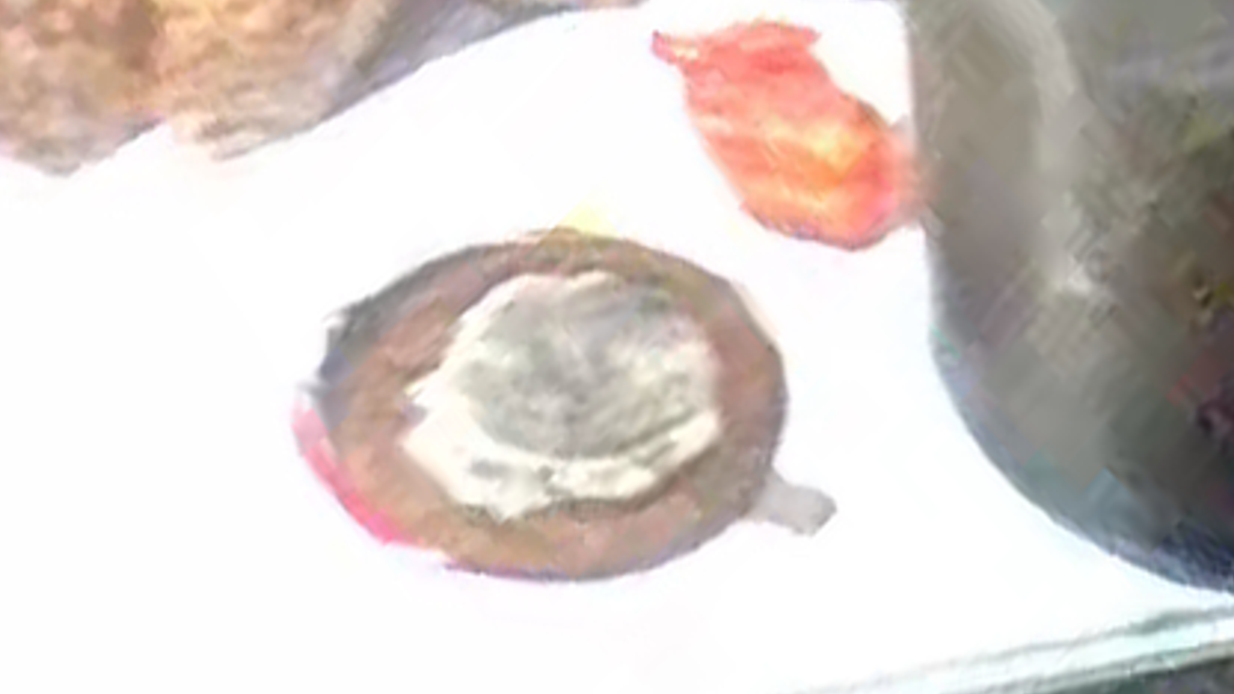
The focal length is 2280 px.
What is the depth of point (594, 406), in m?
0.937
